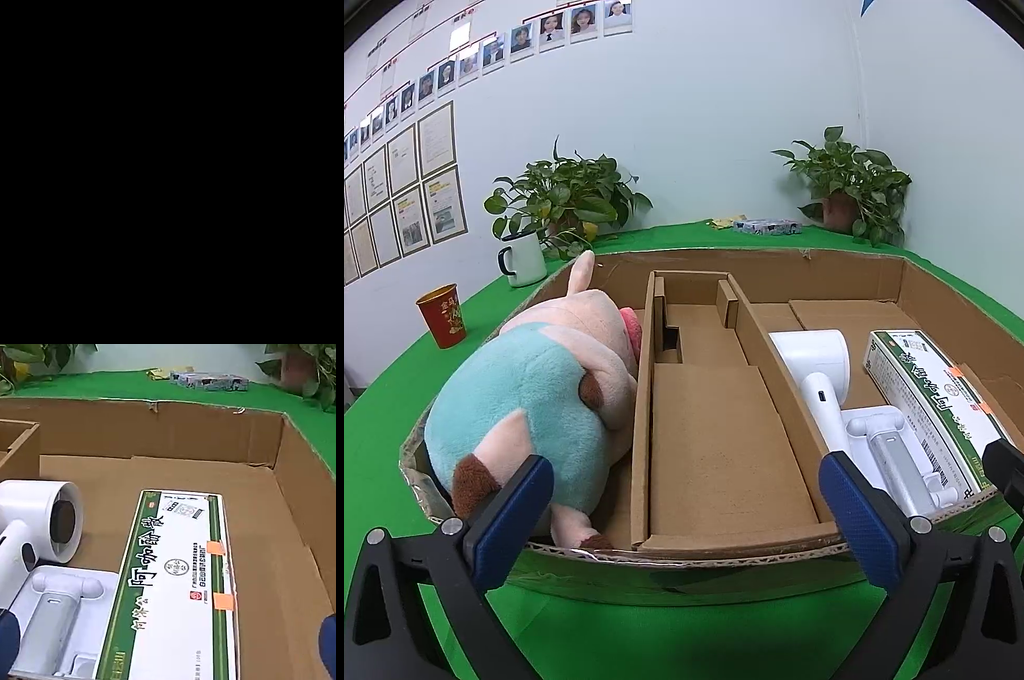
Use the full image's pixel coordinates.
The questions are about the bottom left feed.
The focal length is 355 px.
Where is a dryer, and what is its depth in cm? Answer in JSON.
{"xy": [27, 525], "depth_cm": 21.9}
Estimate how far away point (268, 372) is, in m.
1.13
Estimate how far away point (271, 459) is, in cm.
41.5
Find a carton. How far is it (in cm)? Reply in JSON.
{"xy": [182, 589], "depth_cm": 18.4}
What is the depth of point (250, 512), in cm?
32.8
